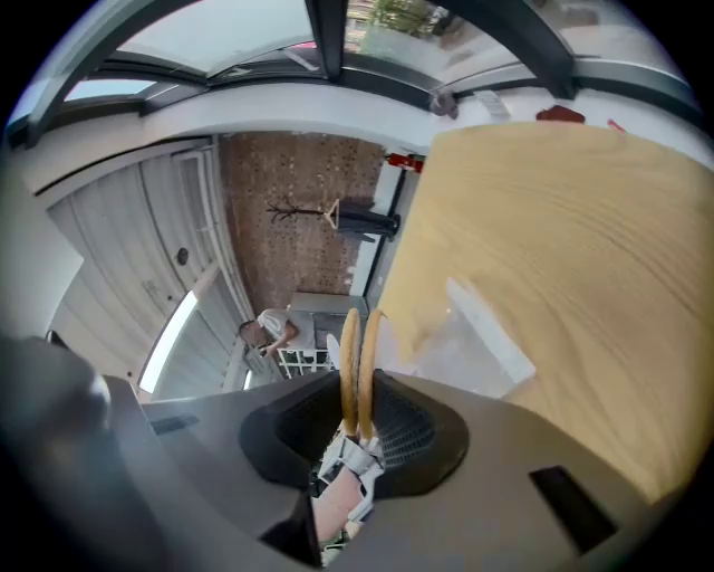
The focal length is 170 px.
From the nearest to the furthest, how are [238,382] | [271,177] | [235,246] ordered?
[271,177] < [235,246] < [238,382]

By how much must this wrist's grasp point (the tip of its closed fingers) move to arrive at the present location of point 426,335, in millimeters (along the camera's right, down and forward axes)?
(128, 32, 174)

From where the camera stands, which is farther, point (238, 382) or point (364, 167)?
point (238, 382)

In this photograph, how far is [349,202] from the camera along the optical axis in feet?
7.06

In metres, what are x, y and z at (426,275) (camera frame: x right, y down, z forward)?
(0.127, -0.023, 0.300)

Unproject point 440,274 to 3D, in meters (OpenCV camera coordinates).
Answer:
(0.134, -0.022, 0.260)

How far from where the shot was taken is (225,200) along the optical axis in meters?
1.93

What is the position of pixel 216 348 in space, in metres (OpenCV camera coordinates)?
(-2.660, 1.139, 2.533)

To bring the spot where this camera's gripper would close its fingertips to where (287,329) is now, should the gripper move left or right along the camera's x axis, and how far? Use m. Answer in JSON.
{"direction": "left", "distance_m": 0.648}

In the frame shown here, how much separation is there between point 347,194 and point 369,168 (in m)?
0.46

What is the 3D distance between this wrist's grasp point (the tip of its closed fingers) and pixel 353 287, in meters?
3.21

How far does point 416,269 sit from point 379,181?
7.221ft

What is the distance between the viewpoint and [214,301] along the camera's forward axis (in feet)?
8.24

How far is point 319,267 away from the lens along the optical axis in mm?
2936

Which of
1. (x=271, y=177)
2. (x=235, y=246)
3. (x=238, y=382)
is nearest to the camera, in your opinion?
(x=271, y=177)

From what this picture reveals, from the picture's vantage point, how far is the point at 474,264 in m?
0.19

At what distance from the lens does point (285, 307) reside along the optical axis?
11.525ft

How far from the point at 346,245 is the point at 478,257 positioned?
2604mm

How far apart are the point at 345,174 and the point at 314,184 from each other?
0.43m

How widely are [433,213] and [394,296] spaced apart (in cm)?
22.9

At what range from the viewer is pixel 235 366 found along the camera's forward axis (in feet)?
9.57

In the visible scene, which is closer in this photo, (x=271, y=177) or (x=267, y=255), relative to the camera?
(x=271, y=177)

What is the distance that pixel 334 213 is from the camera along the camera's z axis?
206.0 cm

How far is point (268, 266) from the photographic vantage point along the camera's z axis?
2.80 metres

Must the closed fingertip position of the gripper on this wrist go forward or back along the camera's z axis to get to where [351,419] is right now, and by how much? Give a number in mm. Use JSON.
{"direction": "back", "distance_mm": 23}

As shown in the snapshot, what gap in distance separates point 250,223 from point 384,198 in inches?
80.41
